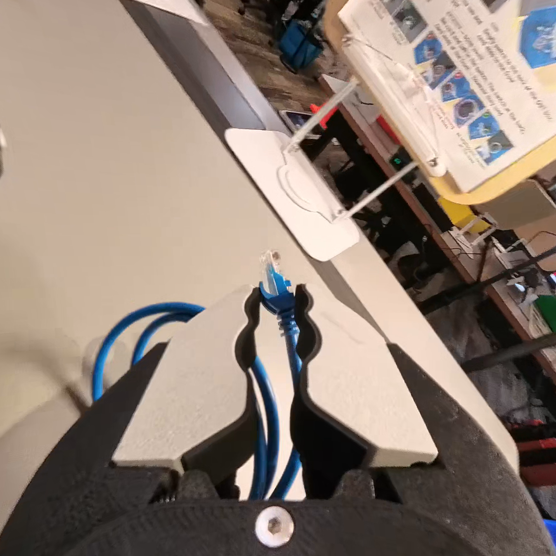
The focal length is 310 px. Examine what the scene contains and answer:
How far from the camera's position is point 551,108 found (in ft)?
1.165

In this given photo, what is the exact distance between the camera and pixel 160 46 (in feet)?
1.525

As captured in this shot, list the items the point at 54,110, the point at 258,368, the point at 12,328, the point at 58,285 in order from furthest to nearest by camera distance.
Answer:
the point at 54,110 > the point at 58,285 > the point at 12,328 > the point at 258,368

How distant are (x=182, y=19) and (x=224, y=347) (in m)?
0.643

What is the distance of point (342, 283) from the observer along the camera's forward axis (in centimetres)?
44.3

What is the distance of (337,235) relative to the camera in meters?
0.498

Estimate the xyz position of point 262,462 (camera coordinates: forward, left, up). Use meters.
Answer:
(0.117, 0.006, -0.074)

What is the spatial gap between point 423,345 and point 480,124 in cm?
30.9

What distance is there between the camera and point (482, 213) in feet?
5.015

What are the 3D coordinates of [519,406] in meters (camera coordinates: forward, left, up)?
(2.910, -2.369, -1.280)

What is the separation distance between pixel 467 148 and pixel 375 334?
0.398 m

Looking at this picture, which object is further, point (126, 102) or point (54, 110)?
point (126, 102)

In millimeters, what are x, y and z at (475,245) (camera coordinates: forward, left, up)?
(1727, -1086, 163)

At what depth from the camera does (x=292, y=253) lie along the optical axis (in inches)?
15.98

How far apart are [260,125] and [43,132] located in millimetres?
327

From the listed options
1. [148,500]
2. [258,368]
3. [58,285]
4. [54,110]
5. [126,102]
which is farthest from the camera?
[126,102]

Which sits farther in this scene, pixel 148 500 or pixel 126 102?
pixel 126 102

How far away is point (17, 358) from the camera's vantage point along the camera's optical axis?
0.183m

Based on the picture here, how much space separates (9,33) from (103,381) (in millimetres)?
336

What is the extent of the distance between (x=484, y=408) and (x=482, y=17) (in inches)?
21.44

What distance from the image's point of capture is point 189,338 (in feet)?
0.315

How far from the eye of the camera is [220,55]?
1.876 feet
